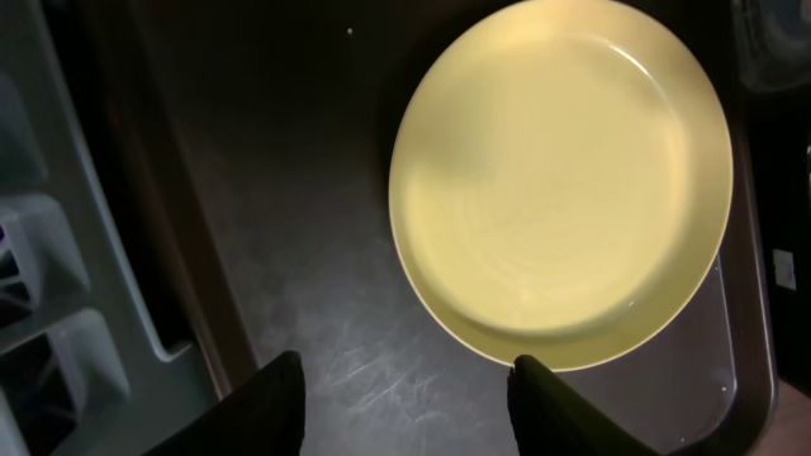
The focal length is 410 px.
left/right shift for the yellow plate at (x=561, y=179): right by 82 mm
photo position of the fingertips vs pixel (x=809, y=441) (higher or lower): higher
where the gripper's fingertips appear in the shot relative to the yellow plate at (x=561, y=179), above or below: below
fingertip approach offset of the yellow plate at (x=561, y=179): 138 mm
